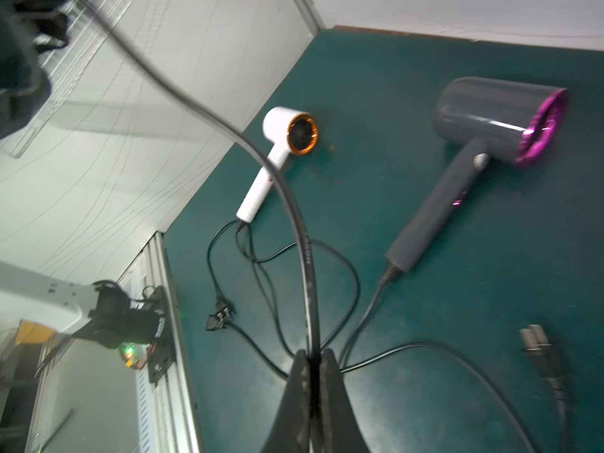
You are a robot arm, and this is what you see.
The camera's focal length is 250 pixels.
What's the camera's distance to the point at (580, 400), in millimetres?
203 mm

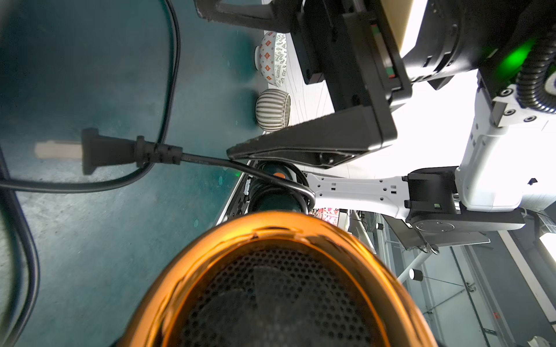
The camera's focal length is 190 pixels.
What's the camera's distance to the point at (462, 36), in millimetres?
125 mm

